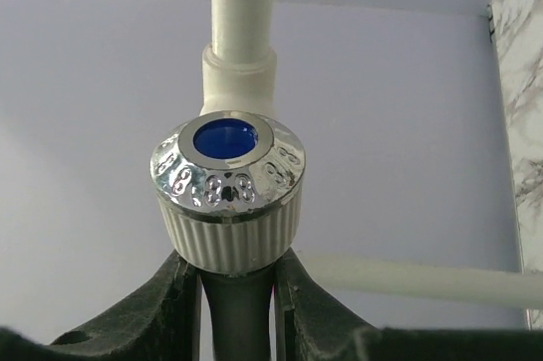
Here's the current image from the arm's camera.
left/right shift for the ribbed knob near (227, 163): Left: 2mm.
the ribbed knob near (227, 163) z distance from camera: 108mm.
